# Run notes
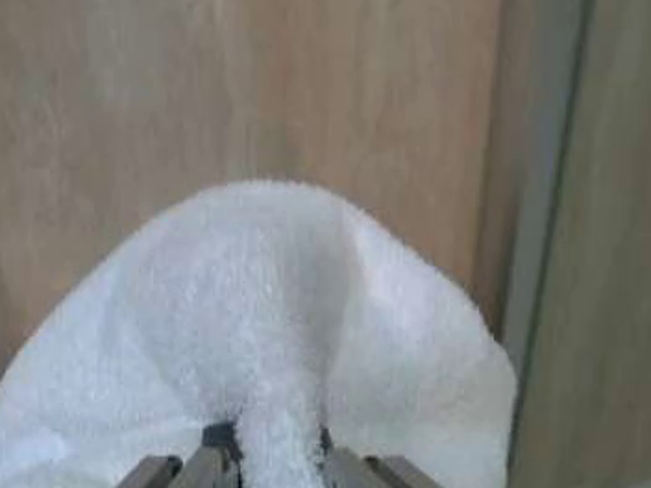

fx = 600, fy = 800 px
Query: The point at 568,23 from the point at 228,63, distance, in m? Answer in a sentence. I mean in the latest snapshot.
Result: They're about 0.196 metres apart.
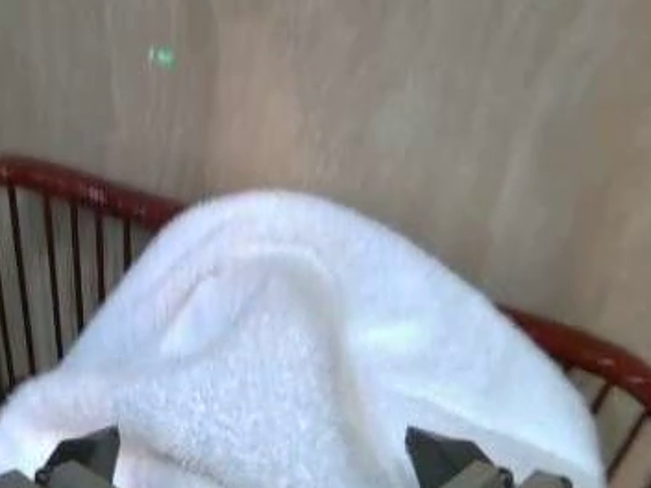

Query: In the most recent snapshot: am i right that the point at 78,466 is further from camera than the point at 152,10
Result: No.
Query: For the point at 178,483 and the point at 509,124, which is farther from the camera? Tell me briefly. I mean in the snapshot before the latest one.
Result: Looks like the point at 509,124.
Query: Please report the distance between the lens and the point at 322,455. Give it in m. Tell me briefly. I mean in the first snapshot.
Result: 0.179 metres.
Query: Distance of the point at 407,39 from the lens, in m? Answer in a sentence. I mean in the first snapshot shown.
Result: I'd estimate 0.389 metres.
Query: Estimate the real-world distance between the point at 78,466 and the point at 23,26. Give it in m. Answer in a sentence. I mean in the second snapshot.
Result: They're about 0.237 metres apart.
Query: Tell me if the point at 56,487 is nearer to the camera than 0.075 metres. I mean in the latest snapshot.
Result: No.
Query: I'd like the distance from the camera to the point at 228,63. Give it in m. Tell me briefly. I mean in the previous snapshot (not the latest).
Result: About 0.361 metres from the camera.
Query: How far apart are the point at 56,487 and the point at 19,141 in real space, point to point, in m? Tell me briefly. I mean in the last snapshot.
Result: roughly 0.258 metres
